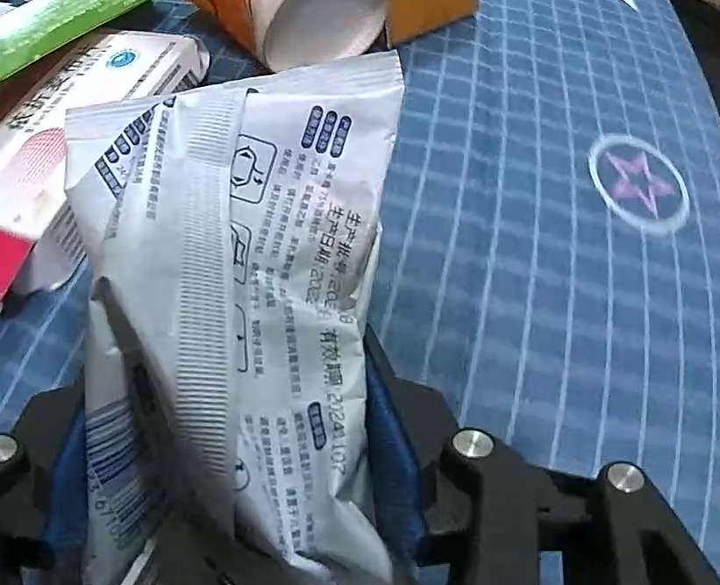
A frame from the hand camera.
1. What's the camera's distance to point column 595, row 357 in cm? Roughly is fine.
About 13cm
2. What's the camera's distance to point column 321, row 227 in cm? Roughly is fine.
About 9cm
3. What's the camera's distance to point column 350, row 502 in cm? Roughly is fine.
About 9cm
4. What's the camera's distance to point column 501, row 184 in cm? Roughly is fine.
About 16cm
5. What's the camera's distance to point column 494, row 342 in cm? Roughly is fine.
About 14cm
